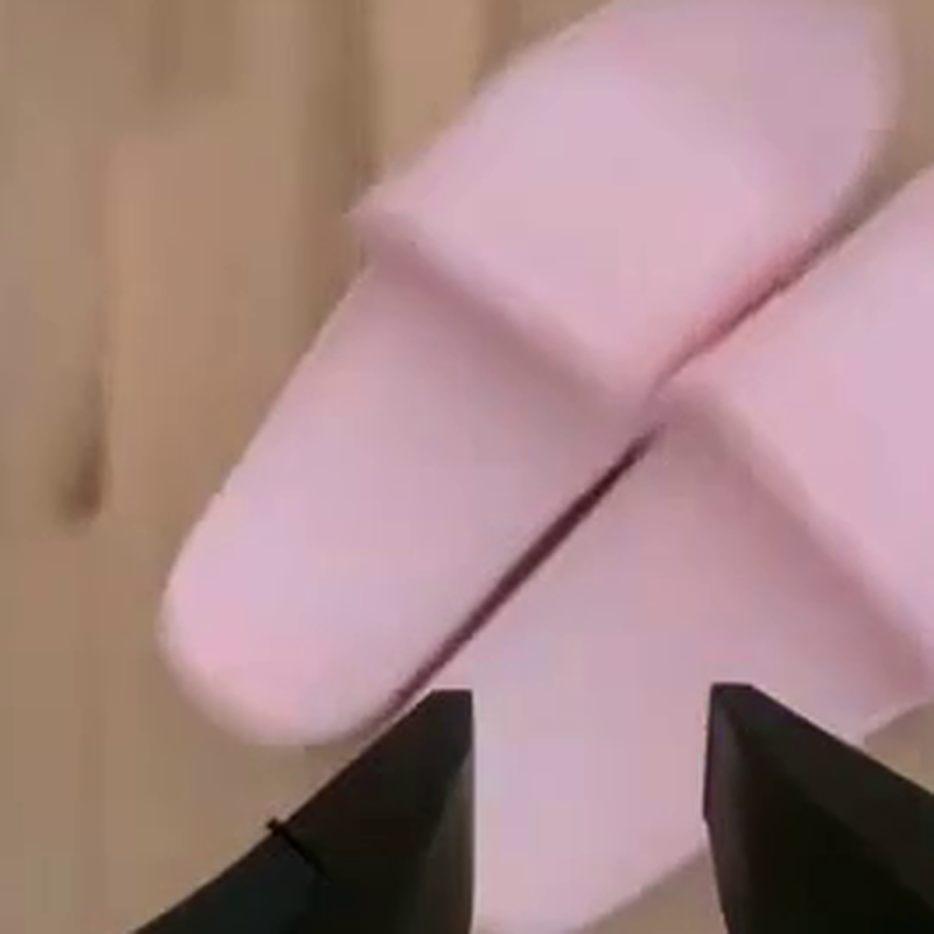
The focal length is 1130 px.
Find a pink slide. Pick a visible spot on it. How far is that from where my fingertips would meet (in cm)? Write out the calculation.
Where the fingertips would meet: pixel (586, 734), depth ≈ 10.9 cm
Pink slide: pixel (631, 187), depth ≈ 28.1 cm
Ahead = object depth - fingertip depth = 28.1 - 10.9 = 17.2 cm
Right of the fingertips ≈ 2.8 cm
Down from the fingertips ≈ -10.7 cm
Straight-line distance = √(ahead² + right² + down²) = √(17.2² + 2.8² + (-10.7)²) = 20.4 cm
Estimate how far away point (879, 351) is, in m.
0.26
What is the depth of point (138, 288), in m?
0.38
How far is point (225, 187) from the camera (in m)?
0.37
